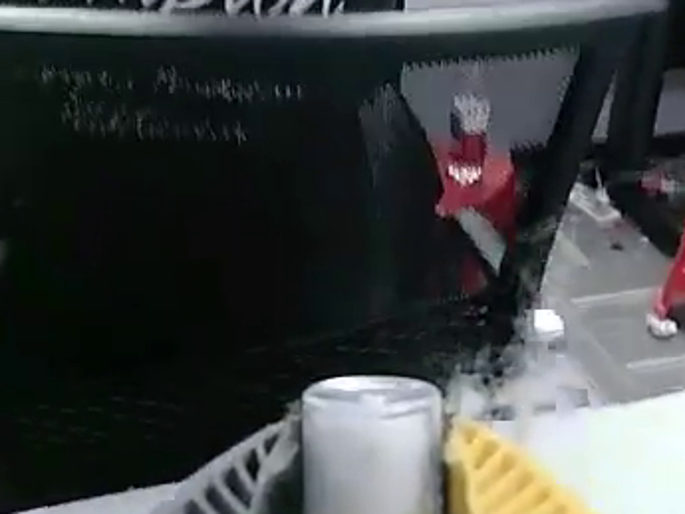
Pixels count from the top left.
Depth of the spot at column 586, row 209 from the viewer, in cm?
~186.3 cm
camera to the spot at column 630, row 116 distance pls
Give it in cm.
~194.2 cm
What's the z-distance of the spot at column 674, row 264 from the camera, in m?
~1.572 m
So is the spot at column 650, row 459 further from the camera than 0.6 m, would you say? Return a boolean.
false
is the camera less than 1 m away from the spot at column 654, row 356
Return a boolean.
false
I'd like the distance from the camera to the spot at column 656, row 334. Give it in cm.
~153.6 cm
